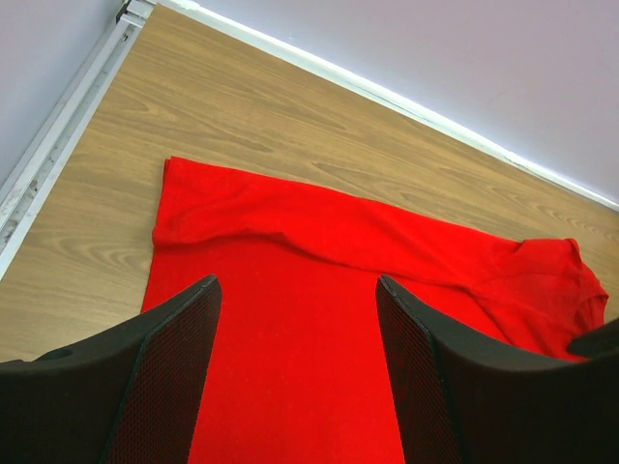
The distance from the camera to the red cloth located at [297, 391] is 0.336 m.
